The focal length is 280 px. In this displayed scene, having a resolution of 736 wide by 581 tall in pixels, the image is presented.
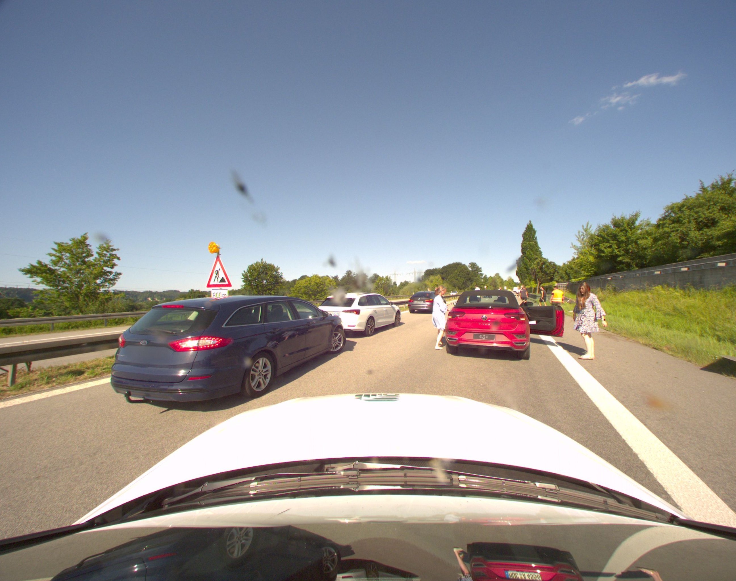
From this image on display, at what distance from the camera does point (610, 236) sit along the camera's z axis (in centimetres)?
2302

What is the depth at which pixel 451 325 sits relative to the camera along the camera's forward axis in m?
6.44

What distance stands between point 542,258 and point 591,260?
665 inches

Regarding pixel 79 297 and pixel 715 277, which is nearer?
pixel 715 277

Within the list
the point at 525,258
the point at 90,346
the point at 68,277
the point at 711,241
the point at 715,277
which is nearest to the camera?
the point at 90,346

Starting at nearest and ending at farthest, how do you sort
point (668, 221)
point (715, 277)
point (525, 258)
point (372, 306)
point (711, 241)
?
point (372, 306) → point (715, 277) → point (711, 241) → point (668, 221) → point (525, 258)

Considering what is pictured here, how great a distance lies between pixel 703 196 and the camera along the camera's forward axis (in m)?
14.7

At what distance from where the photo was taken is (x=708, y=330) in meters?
8.89

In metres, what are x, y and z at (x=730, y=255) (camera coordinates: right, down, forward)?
(14.67, -1.35, 11.31)

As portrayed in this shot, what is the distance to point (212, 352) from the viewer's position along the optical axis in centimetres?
345

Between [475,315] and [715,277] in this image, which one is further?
[715,277]

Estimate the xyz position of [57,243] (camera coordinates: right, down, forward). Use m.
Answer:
(-21.56, -3.07, 18.82)

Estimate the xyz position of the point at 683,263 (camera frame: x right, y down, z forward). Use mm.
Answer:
(16034, -1303, 14237)

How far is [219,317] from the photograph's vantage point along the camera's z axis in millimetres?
3605

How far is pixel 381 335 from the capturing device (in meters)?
9.36

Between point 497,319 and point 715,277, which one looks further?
point 715,277

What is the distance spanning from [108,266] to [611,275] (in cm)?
4049

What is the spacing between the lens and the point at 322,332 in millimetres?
6003

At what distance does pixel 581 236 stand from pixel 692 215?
906 inches

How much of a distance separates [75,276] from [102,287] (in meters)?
1.57

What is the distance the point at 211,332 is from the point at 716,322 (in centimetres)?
1407

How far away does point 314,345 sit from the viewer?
5555 millimetres

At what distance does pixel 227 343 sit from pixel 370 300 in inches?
257
